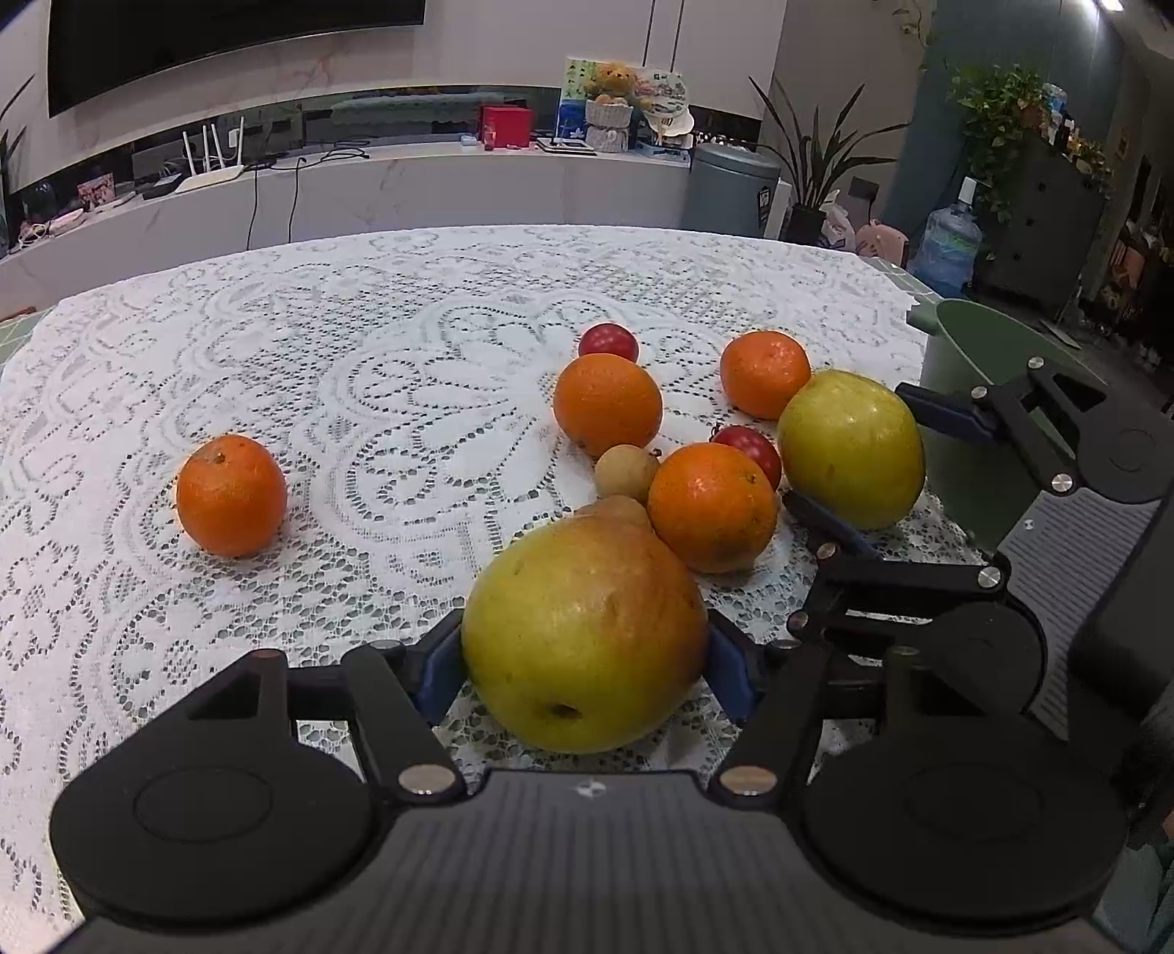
A gripper closing on the red-blushed yellow pear seen at (585, 630) needs an opening of about 5.6 cm.
The distance from the camera to the grey bin seen at (731, 183) is 128.0 cm.
The distance between the lens and the small red fruit seen at (605, 339) is 27.1 cm.
